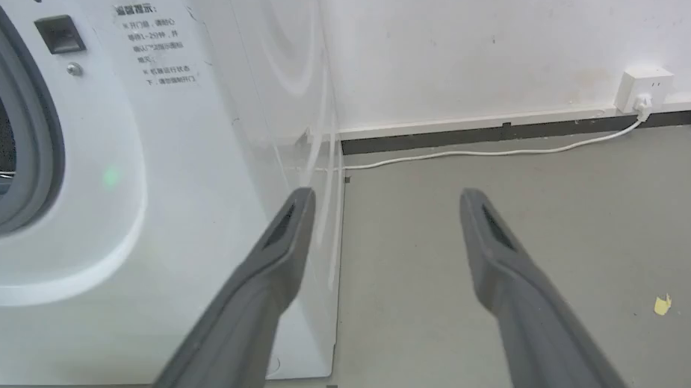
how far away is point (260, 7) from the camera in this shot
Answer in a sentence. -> I'd say 30.3 cm.
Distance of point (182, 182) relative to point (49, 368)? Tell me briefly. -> approx 42.5 cm
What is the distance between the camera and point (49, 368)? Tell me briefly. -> Depth: 50.4 cm.
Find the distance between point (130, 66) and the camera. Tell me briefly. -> Approximately 21.9 cm.
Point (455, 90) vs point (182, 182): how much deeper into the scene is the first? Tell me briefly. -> 49.9 cm more distance.
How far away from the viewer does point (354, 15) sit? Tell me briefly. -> Estimated at 69.3 cm.
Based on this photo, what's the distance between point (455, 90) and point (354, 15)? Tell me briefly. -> ~26.6 cm
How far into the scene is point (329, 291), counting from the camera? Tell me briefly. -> 53.1 cm, roughly.
